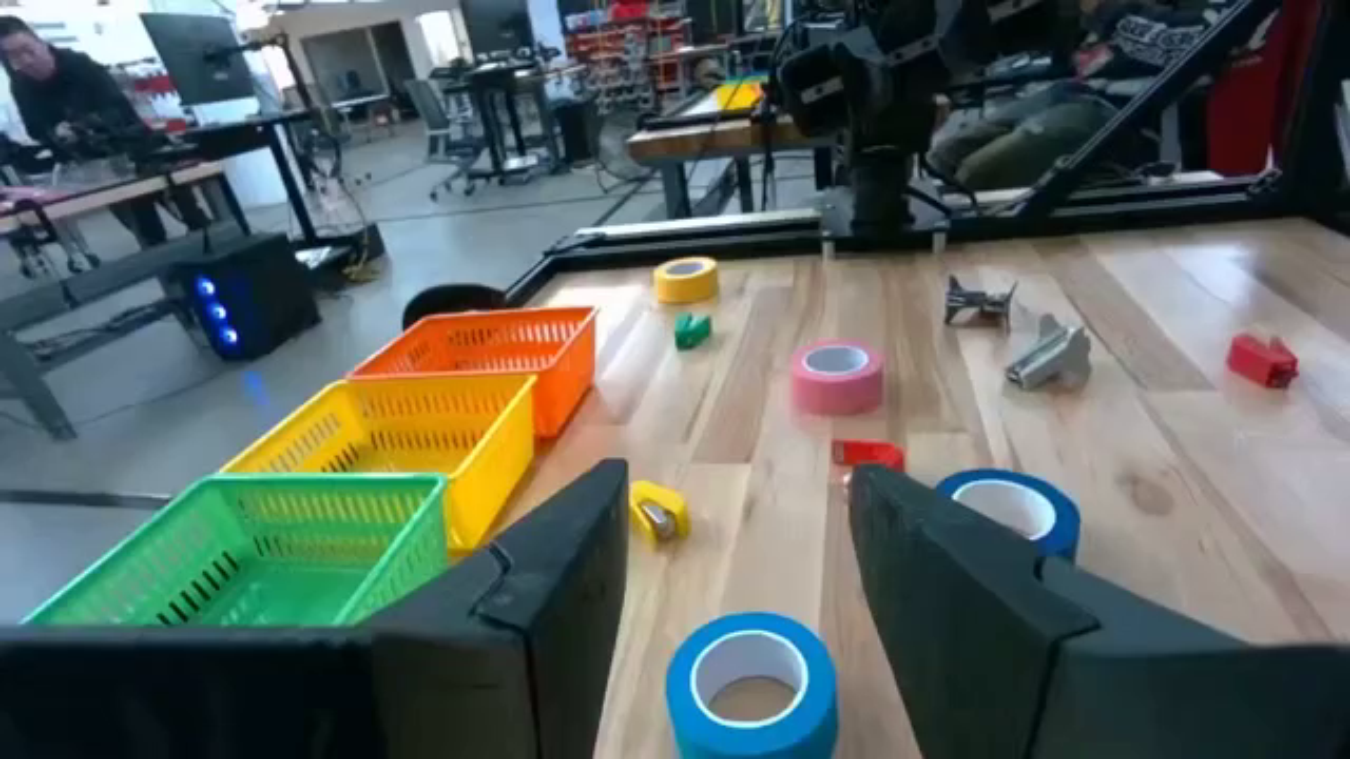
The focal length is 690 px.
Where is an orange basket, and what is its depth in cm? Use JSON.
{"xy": [532, 340], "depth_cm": 53.7}
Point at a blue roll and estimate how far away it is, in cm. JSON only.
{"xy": [743, 646], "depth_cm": 26.3}
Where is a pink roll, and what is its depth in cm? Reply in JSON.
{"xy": [836, 367], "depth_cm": 46.6}
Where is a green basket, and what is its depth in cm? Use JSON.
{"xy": [275, 549], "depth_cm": 37.2}
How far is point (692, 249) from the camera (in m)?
0.764
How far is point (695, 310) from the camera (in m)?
0.637
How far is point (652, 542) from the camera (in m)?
0.355
